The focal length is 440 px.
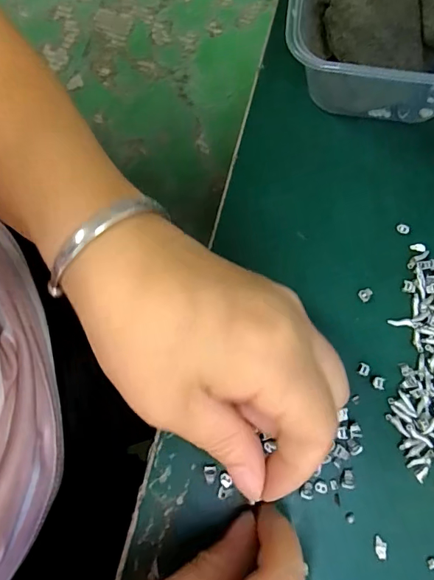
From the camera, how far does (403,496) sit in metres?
0.208

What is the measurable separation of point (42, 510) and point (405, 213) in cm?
28.5

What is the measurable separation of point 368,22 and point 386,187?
0.081 meters

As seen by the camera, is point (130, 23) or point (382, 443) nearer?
point (382, 443)

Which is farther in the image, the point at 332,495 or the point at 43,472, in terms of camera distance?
the point at 43,472

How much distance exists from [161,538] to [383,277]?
162 millimetres

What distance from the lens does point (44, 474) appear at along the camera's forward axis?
292 millimetres

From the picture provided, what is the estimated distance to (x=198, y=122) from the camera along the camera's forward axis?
1066 millimetres

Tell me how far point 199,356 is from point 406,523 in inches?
5.48

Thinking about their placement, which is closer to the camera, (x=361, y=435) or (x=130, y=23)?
(x=361, y=435)

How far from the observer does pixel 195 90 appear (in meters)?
1.072

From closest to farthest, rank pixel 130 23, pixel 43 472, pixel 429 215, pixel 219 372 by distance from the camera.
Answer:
pixel 219 372 → pixel 429 215 → pixel 43 472 → pixel 130 23

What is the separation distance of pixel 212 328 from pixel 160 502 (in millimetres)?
114

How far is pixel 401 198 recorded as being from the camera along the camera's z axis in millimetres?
231

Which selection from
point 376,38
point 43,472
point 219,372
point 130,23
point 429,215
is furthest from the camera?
point 130,23

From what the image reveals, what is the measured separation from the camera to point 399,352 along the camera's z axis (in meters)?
0.219

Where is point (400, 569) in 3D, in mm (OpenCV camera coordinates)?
(82, 122, 203)

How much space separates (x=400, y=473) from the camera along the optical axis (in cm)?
21.0

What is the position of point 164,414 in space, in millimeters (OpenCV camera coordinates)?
(-18, 42, 158)

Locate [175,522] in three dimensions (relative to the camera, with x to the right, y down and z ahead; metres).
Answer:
(-0.018, 0.105, 0.211)

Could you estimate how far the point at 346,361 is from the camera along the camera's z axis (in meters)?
0.219

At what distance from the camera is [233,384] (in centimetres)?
14.5

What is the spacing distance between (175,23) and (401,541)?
4.113ft
